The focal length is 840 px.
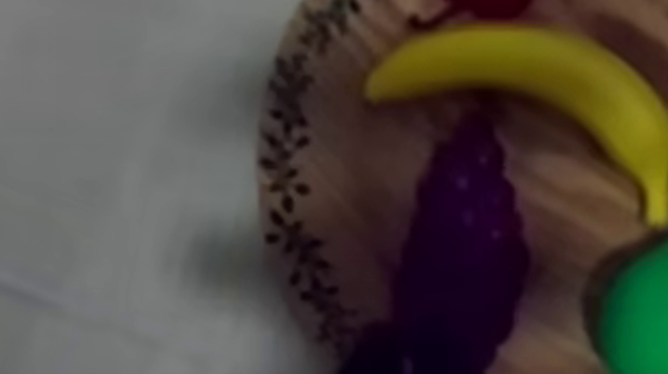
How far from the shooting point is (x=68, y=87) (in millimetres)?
451

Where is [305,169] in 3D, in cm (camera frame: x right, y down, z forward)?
(-1.3, -0.8, 40.0)

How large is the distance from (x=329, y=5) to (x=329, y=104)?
0.161ft

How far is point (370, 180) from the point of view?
395mm

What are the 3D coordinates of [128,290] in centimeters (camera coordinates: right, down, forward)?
(-10.8, 5.4, 43.2)

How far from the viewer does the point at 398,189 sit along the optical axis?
0.392m

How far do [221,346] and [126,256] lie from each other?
7.1 centimetres

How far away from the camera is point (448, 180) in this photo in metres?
0.342

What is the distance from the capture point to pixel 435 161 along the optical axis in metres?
0.357

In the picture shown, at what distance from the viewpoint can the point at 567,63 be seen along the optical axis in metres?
0.342

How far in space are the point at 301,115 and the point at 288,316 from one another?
0.319 feet

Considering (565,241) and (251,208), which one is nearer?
(565,241)

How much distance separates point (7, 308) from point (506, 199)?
0.291 meters

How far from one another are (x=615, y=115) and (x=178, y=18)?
0.230 metres

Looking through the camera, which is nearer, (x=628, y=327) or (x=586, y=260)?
(x=628, y=327)

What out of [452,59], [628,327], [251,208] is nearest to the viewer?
[628,327]

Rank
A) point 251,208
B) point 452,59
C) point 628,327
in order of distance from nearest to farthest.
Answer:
point 628,327 → point 452,59 → point 251,208

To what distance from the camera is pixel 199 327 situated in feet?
1.375

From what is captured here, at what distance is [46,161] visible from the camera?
452mm

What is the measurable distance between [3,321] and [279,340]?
17.2 centimetres

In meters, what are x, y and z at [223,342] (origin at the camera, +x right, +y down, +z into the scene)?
(-0.056, 0.078, 0.415)

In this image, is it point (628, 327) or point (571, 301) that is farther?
point (571, 301)

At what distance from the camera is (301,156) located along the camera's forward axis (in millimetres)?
401
